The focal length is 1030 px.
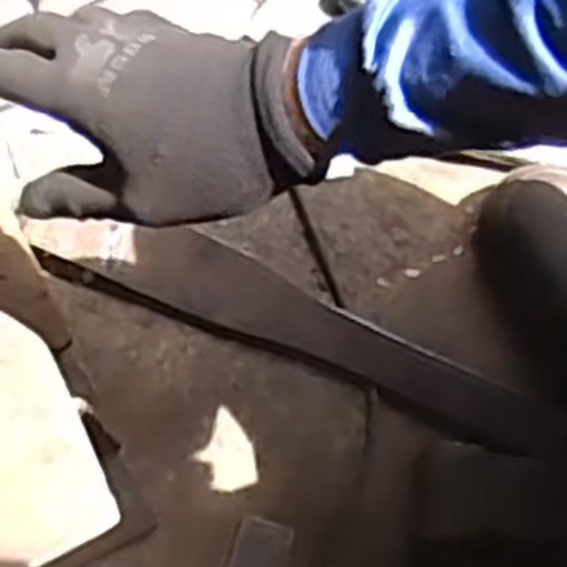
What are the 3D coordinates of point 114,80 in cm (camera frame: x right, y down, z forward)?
(-7.5, -9.0, 44.8)

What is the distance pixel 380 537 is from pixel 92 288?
0.876 ft

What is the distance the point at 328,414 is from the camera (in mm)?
748

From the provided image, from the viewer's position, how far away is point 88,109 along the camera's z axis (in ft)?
1.49

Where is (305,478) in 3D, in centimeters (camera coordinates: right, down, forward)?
(1.4, 13.5, 73.7)

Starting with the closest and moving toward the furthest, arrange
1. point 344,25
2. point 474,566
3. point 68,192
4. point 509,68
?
point 509,68 → point 344,25 → point 68,192 → point 474,566

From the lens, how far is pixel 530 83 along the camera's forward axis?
14.42 inches

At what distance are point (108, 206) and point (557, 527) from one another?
15.99 inches

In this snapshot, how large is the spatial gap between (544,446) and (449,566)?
0.11 metres

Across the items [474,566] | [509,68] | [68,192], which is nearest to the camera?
[509,68]

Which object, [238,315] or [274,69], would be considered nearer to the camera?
[274,69]

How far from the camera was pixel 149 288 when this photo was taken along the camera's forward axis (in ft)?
2.44

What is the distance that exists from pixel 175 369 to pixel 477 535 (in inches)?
9.20

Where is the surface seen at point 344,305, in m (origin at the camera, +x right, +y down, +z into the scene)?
(0.045, 0.015, 0.776)

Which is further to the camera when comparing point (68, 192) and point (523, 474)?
point (523, 474)

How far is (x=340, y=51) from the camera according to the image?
16.25 inches

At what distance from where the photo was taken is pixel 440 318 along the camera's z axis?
76.8 centimetres

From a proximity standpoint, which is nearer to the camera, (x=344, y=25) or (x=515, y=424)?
(x=344, y=25)

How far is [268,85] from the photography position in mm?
431

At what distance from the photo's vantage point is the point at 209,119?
44.6 centimetres

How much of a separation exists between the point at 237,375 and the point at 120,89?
342mm

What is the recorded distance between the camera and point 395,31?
0.40 metres

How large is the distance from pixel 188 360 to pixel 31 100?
318 millimetres
